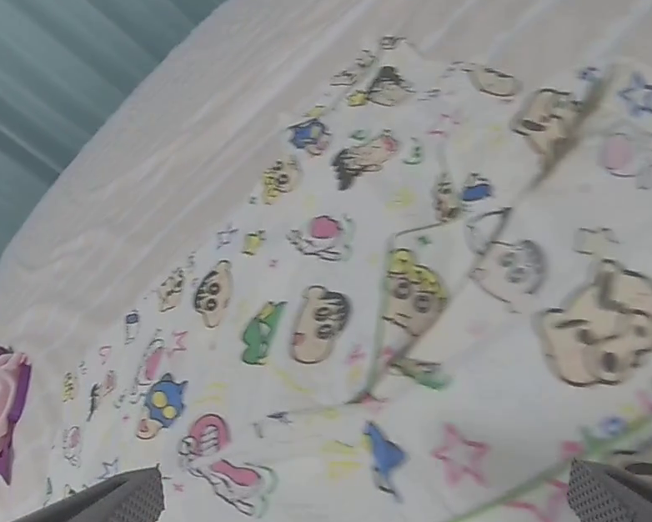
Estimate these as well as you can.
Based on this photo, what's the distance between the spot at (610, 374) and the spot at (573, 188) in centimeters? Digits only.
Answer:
11.1
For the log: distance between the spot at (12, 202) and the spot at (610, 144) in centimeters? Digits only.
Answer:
206.1
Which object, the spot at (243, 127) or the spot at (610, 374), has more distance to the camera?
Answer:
spot at (243, 127)
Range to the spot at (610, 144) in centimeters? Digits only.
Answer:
21.1
